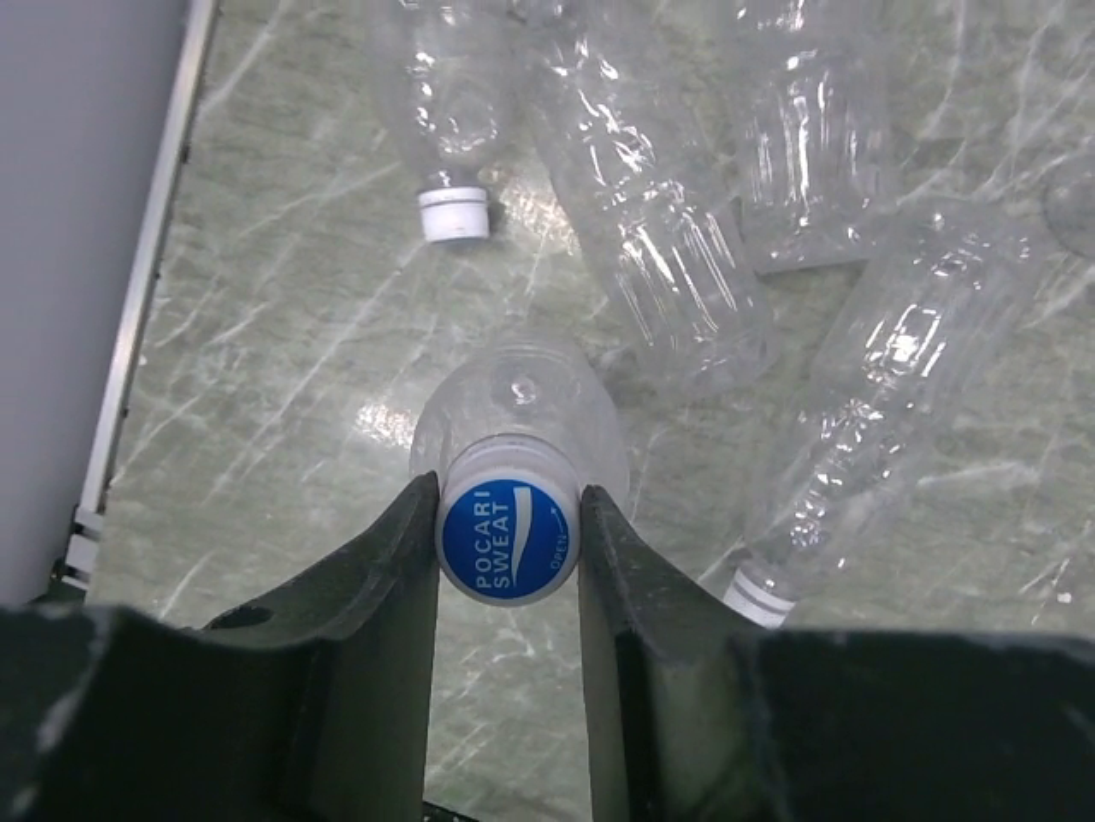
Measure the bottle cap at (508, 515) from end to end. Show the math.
Actual size ~ 3.5 cm
Opposite edges: (505, 605), (511, 436)
Size in the image = sqrt((511 - 505)**2 + (605 - 436)**2) = 169 px
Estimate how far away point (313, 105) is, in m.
0.34
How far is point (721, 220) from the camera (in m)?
0.29
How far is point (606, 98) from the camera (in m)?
0.30
